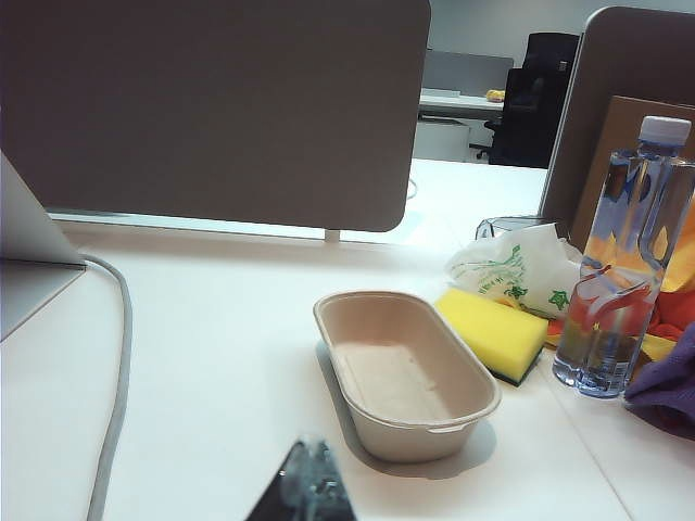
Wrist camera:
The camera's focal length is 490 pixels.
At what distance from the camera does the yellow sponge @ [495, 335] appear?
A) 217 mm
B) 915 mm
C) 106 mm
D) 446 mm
D) 446 mm
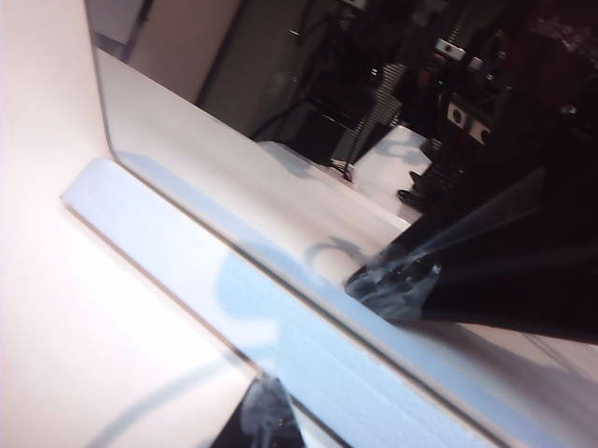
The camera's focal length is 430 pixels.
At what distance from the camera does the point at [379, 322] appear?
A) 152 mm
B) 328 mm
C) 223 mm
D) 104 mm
D) 104 mm
